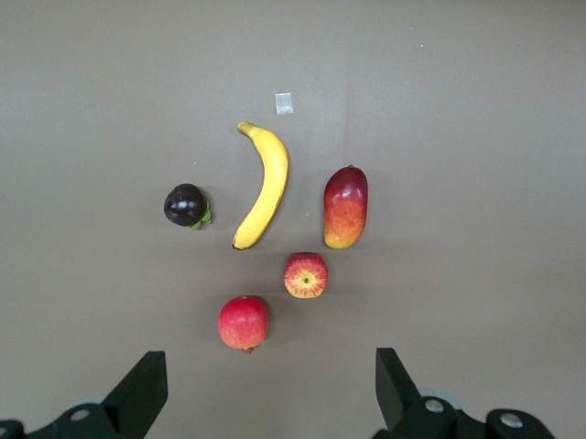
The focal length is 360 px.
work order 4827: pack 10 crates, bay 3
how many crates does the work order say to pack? 10 crates
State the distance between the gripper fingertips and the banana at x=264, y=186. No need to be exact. 371 mm
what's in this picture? a banana, a red apple and a few other fruit-like items, including a round dark purple one, sit on a plain grey surface with black gripper fingers at the bottom edge.
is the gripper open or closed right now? it's open
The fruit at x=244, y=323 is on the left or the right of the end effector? Left
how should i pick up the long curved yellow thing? gently, around the middle
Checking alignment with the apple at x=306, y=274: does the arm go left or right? Right
